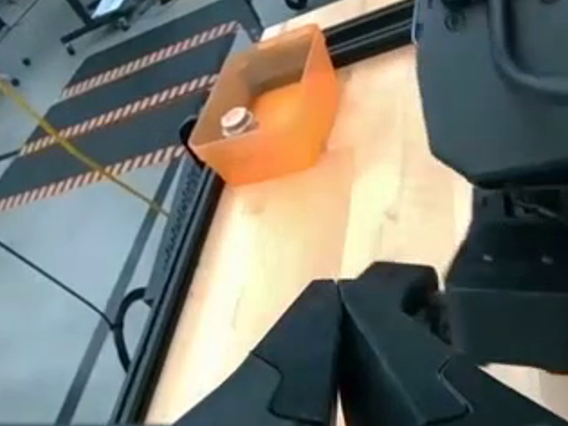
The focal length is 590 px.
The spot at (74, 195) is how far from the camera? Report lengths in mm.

~2793 millimeters

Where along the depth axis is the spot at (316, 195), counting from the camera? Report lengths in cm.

~56.5 centimeters

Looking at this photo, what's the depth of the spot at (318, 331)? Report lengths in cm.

~8.1 centimeters

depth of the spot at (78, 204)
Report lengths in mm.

~2712 millimeters

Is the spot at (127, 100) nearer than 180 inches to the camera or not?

yes

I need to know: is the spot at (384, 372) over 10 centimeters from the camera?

no

